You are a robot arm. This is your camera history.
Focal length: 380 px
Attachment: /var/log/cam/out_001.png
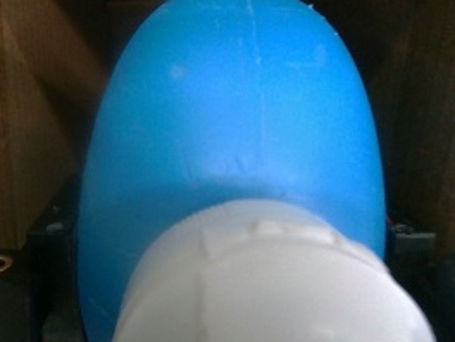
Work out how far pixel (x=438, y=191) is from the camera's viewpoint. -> 79 mm
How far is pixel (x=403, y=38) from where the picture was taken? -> 97 mm
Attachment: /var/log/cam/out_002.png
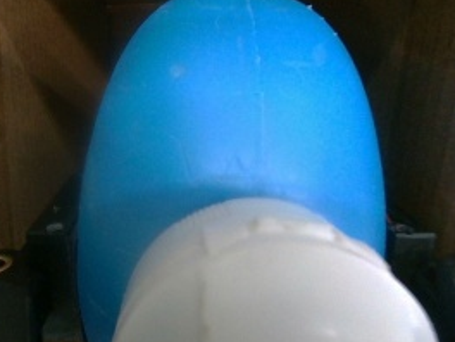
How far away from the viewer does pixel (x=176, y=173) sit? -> 69 mm
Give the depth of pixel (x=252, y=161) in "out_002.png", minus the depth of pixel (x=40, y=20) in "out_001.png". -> -26 mm
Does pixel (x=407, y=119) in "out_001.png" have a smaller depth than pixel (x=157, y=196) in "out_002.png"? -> nope
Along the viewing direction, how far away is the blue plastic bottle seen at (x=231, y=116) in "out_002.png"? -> 70 mm
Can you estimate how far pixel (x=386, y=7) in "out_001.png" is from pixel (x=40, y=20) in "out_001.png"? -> 93 mm
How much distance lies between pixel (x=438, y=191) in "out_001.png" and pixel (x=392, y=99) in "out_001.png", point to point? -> 33 mm
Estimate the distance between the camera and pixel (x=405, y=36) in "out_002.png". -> 95 mm
